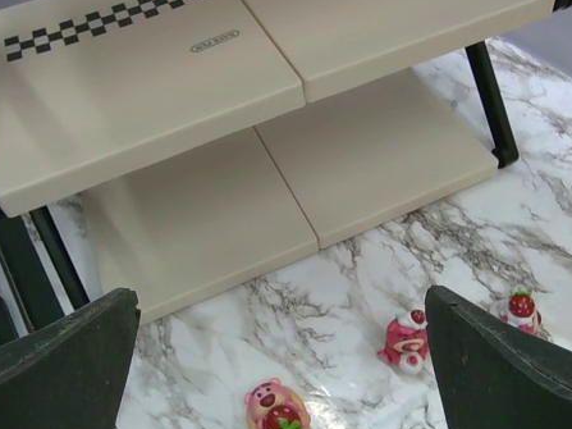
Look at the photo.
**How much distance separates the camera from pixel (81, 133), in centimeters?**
36.5 cm or so.

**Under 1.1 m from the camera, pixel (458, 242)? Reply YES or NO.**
YES

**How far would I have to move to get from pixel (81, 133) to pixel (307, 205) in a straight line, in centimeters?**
The distance is about 26.8 cm.

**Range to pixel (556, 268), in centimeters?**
About 51.3 cm from the camera.

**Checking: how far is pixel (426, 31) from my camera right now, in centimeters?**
39.1 cm or so.

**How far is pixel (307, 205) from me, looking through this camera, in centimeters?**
Estimated at 56.5 cm.

